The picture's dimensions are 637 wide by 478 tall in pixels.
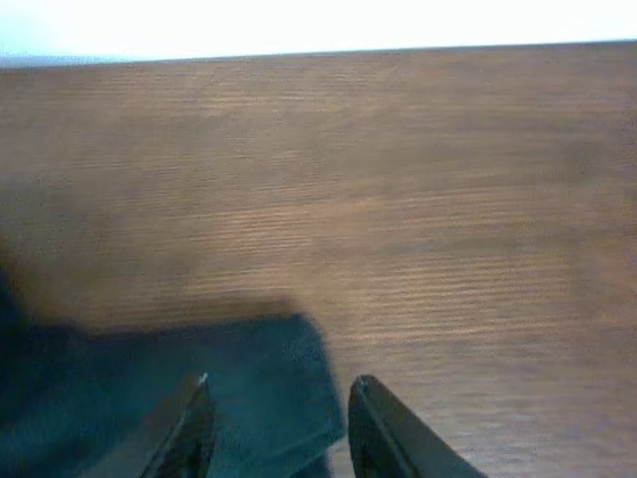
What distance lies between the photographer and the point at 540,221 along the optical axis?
0.681ft

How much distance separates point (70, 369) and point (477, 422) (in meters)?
0.162

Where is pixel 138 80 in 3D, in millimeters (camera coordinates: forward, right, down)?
(208, -91, -80)

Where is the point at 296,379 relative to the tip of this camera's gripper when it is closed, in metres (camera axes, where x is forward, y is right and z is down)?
(0.068, 0.001, 0.018)

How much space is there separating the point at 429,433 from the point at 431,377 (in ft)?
0.396

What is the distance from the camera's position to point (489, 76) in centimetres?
22.9

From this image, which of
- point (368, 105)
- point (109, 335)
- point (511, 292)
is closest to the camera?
point (109, 335)

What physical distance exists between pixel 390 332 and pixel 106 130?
16.1cm

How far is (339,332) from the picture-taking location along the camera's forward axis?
0.183m

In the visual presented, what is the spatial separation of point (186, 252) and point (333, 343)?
0.074 m

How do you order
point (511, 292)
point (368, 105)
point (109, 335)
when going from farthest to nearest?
point (368, 105)
point (511, 292)
point (109, 335)

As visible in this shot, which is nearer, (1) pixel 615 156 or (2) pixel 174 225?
(2) pixel 174 225

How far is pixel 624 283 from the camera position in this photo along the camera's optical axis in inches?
7.97

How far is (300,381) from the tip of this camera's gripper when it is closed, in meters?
0.070

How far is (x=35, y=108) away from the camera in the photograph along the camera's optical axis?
0.198 metres

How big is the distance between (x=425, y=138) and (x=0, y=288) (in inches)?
8.02

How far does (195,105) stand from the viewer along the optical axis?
20.7cm

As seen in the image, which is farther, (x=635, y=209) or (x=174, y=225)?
(x=635, y=209)

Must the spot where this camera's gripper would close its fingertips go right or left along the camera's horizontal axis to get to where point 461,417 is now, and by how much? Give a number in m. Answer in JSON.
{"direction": "right", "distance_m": 0.066}

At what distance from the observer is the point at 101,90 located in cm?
20.4

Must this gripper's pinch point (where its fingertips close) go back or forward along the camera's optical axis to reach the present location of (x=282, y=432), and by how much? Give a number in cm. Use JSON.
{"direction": "forward", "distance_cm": 5.9}

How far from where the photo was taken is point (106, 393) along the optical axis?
0.156 metres

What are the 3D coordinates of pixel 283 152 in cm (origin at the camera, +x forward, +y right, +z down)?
(20.5, -1.7, -4.1)

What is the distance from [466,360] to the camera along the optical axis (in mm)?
185

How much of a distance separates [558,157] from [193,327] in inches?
7.46

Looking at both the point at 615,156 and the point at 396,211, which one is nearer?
the point at 396,211

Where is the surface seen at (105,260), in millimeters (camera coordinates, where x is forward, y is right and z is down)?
(180, -93, 10)
